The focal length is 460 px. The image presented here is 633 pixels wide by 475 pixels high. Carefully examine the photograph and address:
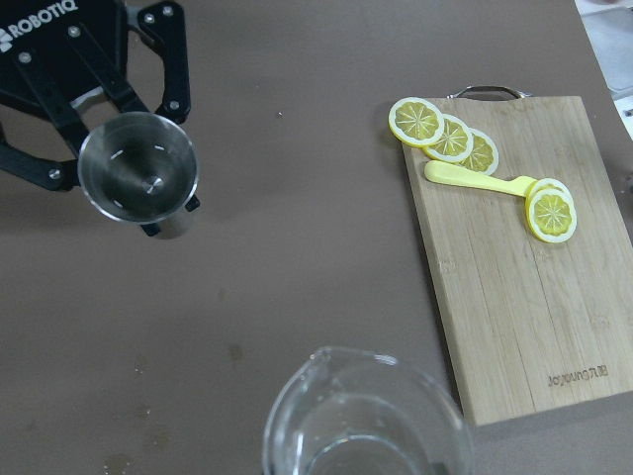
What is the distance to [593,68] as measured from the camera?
1.930ft

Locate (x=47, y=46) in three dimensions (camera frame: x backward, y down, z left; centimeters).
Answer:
(-21.5, -9.0, 12.7)

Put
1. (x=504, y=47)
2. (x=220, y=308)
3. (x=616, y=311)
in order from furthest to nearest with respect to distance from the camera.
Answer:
(x=504, y=47)
(x=616, y=311)
(x=220, y=308)

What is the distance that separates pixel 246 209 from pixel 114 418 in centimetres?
20.3

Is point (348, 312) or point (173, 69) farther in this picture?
point (348, 312)

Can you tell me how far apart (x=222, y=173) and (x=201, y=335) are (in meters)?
0.151

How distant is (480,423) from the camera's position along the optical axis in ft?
1.316

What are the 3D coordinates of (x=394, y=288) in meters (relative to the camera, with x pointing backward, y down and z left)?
(-0.438, 0.050, -0.073)

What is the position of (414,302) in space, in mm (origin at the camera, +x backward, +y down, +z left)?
(-439, 64, -93)

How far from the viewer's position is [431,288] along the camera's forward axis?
1.467ft

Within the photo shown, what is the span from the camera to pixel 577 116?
53.4cm

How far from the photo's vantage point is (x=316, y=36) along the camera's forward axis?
1.656ft

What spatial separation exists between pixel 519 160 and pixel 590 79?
0.196m

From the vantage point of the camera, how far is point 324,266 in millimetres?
429

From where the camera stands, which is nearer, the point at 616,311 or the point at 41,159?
the point at 41,159

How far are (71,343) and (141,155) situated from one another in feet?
0.746

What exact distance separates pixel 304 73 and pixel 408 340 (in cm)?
29.4

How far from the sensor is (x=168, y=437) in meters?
0.358

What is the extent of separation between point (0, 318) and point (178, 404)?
0.503ft

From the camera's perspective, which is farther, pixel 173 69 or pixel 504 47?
pixel 504 47

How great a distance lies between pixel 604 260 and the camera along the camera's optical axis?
1.585ft

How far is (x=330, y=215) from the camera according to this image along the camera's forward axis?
1.461 ft

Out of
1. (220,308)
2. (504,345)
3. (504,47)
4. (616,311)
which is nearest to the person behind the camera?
(220,308)
